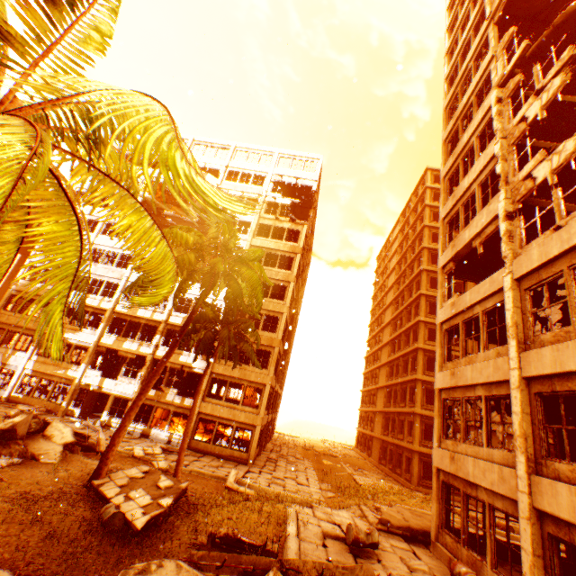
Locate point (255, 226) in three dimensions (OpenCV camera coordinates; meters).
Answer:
(-3.22, -6.05, 28.27)

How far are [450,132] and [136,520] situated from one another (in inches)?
932

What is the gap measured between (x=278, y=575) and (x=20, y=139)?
6961 millimetres

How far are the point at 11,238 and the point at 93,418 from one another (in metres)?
24.1

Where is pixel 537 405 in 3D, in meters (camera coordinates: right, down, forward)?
(6.45, 3.03, 7.44)

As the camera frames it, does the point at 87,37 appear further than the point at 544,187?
No

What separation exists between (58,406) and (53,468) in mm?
14350

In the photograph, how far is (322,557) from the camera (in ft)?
26.6

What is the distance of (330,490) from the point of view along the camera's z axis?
19.2 metres

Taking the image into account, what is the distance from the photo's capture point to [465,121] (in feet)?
55.2

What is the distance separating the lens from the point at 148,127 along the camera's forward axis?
3.64 metres

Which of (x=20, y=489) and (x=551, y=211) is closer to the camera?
(x=20, y=489)

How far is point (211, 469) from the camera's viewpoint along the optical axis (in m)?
17.4

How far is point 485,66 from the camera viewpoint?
14125 mm

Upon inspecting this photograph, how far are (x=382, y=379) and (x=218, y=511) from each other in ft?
112

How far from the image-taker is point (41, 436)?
12.8 m

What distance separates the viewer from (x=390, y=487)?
19469 mm

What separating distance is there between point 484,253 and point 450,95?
469 inches

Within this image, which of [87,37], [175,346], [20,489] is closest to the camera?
[87,37]

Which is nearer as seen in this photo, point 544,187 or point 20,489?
point 20,489

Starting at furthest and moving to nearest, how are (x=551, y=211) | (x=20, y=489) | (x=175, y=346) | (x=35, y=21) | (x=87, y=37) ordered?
(x=175, y=346), (x=551, y=211), (x=20, y=489), (x=87, y=37), (x=35, y=21)

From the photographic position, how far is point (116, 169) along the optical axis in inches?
212

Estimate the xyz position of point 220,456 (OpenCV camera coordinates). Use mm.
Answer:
(-4944, 12277, 20953)
